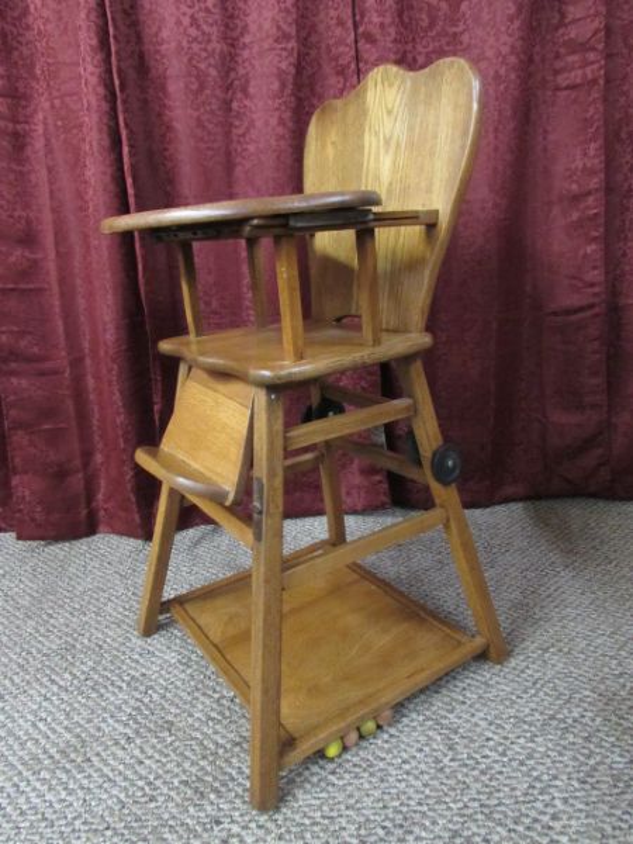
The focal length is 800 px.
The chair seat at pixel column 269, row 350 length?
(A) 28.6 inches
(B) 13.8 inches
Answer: (B) 13.8 inches
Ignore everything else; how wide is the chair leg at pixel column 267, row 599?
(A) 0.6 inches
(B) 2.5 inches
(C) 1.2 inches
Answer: (C) 1.2 inches
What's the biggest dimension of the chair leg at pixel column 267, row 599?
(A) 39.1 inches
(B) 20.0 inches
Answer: (B) 20.0 inches
